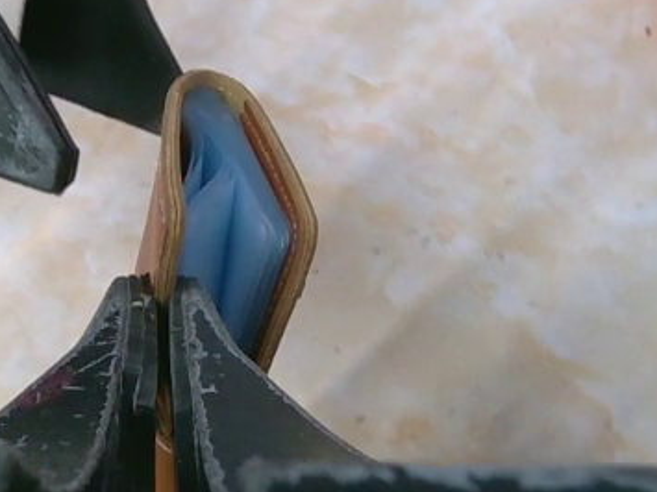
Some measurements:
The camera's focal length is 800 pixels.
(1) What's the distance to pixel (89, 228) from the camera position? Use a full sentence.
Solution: The estimated depth of pixel (89, 228) from the camera is 38.6 centimetres.
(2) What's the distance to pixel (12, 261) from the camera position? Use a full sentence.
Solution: The estimated depth of pixel (12, 261) from the camera is 39.3 centimetres.
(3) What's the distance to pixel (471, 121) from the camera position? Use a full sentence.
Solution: The estimated depth of pixel (471, 121) from the camera is 34.3 centimetres.
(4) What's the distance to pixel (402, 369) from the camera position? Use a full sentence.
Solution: The estimated depth of pixel (402, 369) from the camera is 30.1 centimetres.
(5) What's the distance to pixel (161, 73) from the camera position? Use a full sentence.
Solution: The estimated depth of pixel (161, 73) from the camera is 25.0 centimetres.
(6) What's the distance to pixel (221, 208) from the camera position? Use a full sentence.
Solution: The estimated depth of pixel (221, 208) from the camera is 15.2 centimetres.
